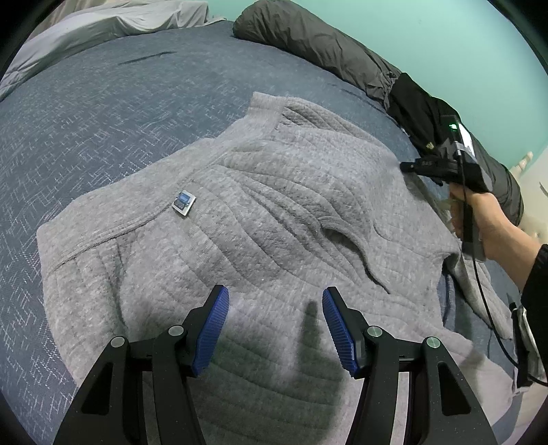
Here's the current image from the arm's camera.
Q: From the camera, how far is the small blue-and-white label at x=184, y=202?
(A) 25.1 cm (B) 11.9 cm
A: (B)
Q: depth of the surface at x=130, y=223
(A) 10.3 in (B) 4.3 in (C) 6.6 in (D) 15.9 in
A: (B)
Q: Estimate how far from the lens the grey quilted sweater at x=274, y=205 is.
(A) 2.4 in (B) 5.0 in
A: (B)
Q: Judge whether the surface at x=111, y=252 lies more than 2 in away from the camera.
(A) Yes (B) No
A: (A)
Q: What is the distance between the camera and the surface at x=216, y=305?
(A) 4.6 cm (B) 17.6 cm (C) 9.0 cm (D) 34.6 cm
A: (C)
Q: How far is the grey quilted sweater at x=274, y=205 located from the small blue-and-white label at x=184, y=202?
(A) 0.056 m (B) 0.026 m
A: (A)
